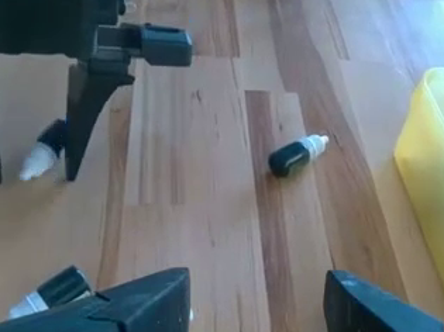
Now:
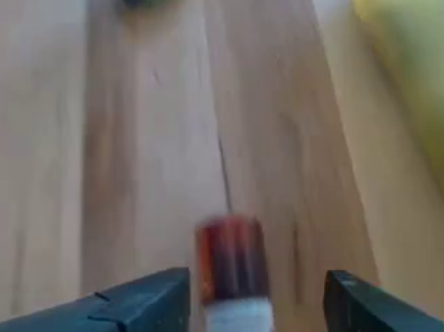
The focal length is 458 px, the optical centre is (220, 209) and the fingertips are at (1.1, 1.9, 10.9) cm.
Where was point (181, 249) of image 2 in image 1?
[317, 313]
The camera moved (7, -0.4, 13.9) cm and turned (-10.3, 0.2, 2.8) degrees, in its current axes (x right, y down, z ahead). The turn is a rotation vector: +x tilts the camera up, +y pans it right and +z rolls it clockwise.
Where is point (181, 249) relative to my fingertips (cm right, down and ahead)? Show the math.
In image 1: (317, 313)
Lens distortion: small
Corrected for the turn = (317, 313) rotated by (10.3, -0.2, -2.8) degrees = (316, 224)
Shift in x = 316 - 181 = 135 px
Pixels from centre = 316 - 220 = 96 px
Depth = (focal length * move right - pixels from centre * move ahead) / shift = (458 * 7 - 96 * 13.9) / 135 = (3206 - 1334.4) / 135 = 1871.6 / 135 = 13.9 cm
Right of the camera = (x - centre x) * depth / focal length = (181 - 220) * 13.9 / 458 = -1.2 cm
Down from the camera = (y - centre y) * depth / focal length = (249 - 209) * 13.9 / 458 = 1.2 cm
Offset = (right, down, depth) - fingertips = (-1.2, 1.2, 13.9) - (1.1, 1.9, 10.9) = (-2.3, -0.7, 3.0) cm
Would the fingertips close on that exact spot? no
